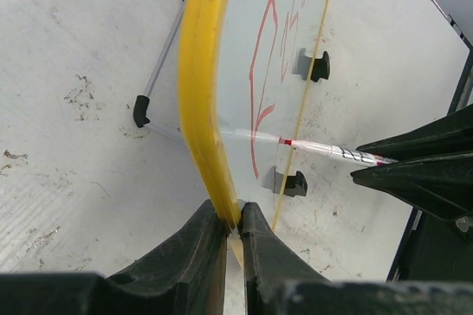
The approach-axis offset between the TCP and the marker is 9 centimetres.
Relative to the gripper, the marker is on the right.
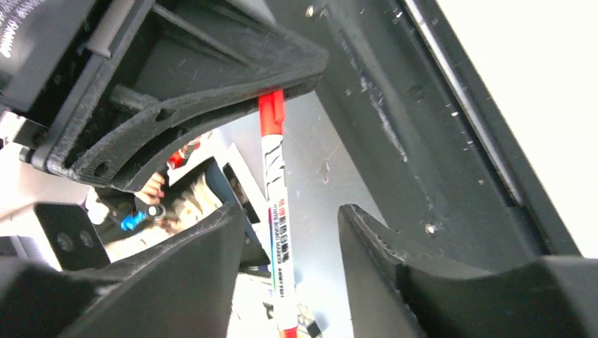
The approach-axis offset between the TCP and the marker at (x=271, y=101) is 4 centimetres.
